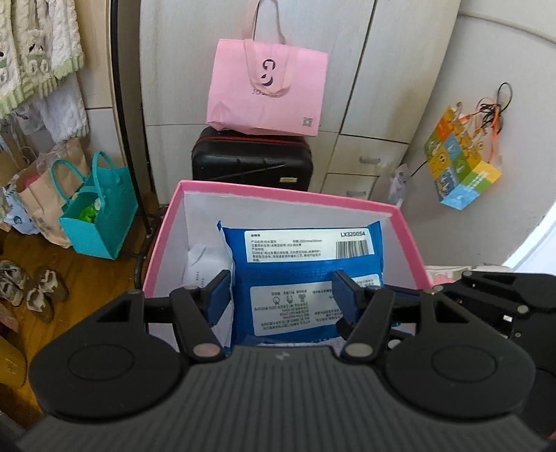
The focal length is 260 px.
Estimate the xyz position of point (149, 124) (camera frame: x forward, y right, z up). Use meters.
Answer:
(0.769, -0.450, 0.306)

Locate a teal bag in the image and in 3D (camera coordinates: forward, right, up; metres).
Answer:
(101,215), at (0.657, -0.551, -0.003)

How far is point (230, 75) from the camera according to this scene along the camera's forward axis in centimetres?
61.5

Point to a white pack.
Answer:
(203, 268)

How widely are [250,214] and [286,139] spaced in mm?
576

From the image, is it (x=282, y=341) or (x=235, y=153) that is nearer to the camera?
(x=282, y=341)

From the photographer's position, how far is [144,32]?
0.54 m

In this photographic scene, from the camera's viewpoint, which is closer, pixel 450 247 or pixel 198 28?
pixel 198 28

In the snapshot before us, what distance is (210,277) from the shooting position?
10.32 inches

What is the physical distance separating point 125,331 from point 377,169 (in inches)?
44.74

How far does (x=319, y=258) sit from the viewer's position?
6.27 inches

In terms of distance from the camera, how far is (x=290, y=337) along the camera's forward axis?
13.8cm

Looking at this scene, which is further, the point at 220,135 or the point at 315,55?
the point at 220,135

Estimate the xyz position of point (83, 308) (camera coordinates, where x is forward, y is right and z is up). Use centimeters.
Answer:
(75.6, -78.6, -37.3)

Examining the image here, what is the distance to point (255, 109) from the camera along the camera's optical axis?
2.159ft

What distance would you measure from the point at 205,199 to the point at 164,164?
79.4 centimetres

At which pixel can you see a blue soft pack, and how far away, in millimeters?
(299, 264), 154 millimeters

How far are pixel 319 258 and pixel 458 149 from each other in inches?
27.49

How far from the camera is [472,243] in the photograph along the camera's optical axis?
0.64 m

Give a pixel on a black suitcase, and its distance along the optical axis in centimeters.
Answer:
(254,163), 69.3 centimeters

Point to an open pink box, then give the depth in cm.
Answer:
(278, 198), 22.1 cm

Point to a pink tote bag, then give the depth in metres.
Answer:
(268, 90), 0.643 metres

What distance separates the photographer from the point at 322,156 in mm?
982
